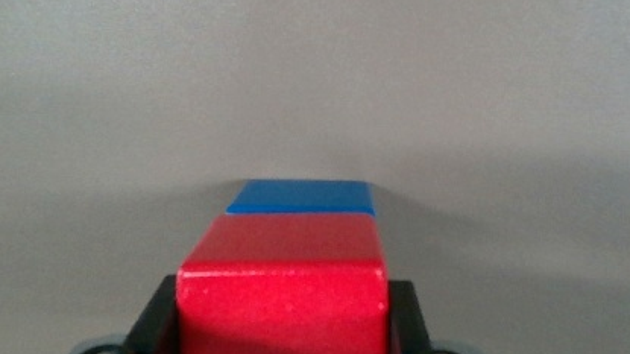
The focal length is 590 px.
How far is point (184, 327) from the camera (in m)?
0.135
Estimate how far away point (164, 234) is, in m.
0.238
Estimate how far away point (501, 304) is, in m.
0.238
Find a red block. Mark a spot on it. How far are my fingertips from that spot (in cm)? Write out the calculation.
Where the fingertips would meet: at (293, 312), depth ≈ 16.4 cm
Red block: at (283, 293), depth ≈ 13.4 cm
Forward = object depth − fingertip depth = 13.4 − 16.4 = -3.0 cm
Right of the fingertips ≈ 0.0 cm
Down from the fingertips ≈ -1.5 cm
Total distance = √(forward² + right² + down²) = √((-3.0)² + 0.0² + (-1.5)²) = 3.4 cm
